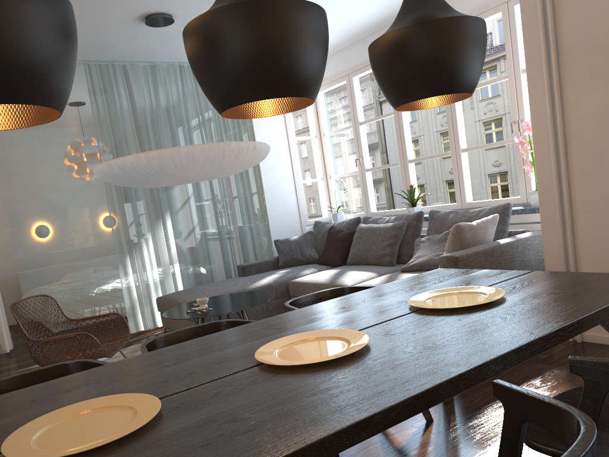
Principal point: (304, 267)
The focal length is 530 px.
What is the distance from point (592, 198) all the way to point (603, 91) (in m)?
0.60

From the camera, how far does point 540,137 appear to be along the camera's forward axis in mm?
3290

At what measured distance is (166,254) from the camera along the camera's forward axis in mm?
5571

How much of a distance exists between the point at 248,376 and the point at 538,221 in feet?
11.0

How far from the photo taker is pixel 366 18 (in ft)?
16.9

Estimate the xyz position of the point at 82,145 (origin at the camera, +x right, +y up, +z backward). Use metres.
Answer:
(-2.15, 1.19, -5.09)

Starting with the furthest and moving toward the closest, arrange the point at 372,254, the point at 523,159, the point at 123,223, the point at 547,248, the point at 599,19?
the point at 123,223 > the point at 372,254 > the point at 523,159 > the point at 547,248 > the point at 599,19

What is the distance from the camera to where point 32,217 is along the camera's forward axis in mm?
4860

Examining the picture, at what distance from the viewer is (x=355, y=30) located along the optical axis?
17.9ft

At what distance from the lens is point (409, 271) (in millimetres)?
4264

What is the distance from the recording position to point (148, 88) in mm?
5433

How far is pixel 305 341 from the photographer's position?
5.67 feet

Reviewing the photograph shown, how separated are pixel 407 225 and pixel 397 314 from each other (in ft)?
9.96

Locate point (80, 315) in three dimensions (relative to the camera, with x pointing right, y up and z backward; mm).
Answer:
(-2176, -462, -5111)

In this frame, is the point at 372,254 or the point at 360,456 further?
the point at 372,254

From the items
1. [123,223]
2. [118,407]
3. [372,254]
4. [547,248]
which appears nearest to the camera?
[118,407]

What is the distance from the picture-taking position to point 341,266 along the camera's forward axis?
5.21 m

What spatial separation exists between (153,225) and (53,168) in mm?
1071

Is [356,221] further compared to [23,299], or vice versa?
[356,221]

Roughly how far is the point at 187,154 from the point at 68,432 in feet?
9.23

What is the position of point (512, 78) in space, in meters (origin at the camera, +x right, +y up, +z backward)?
(1.73, 1.58, -4.37)

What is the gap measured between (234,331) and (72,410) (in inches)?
29.7

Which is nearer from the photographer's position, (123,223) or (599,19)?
(599,19)
